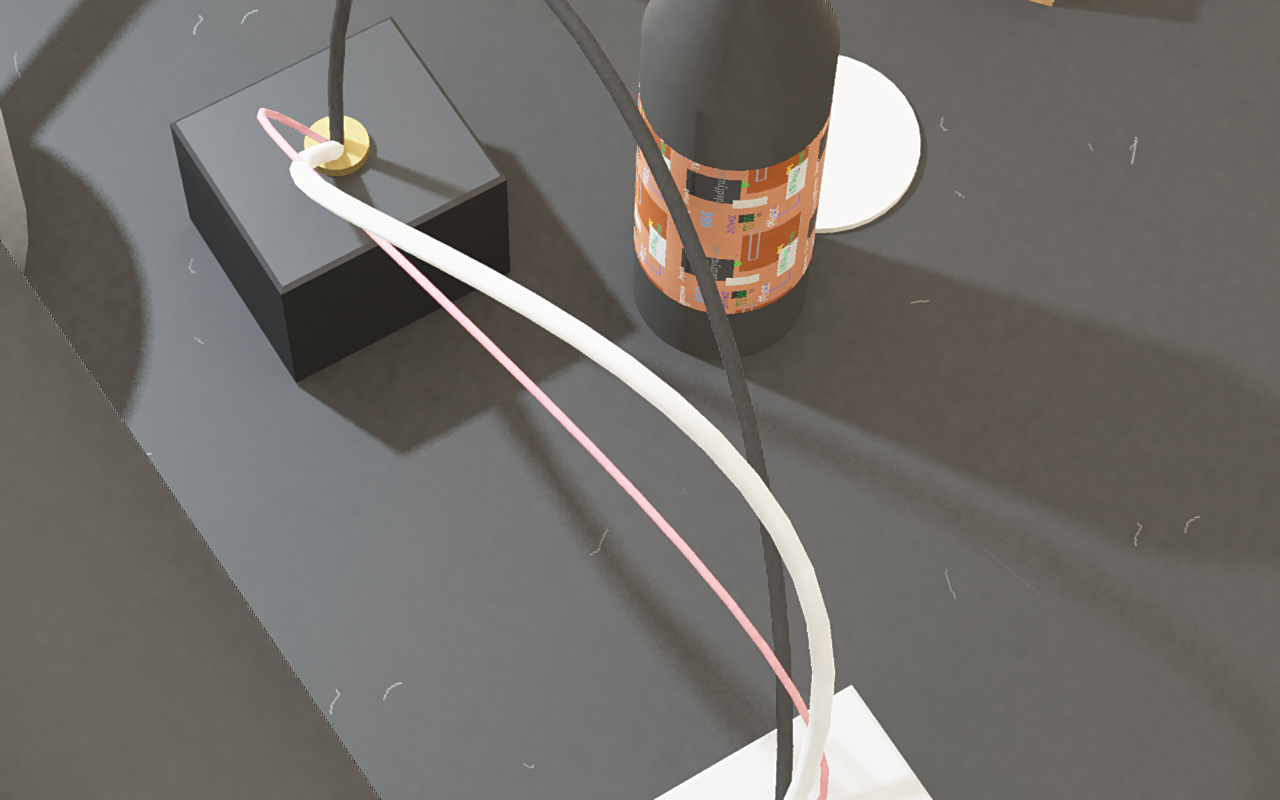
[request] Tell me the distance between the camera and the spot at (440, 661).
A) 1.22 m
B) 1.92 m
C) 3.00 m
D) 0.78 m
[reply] A
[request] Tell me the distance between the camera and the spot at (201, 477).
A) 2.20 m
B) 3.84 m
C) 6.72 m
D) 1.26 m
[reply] D
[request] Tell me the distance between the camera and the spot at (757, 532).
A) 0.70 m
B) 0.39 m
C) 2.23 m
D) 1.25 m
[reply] D
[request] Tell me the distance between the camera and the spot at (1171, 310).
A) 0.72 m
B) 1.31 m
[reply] B
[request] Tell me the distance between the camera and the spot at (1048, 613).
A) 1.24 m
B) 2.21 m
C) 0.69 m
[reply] A
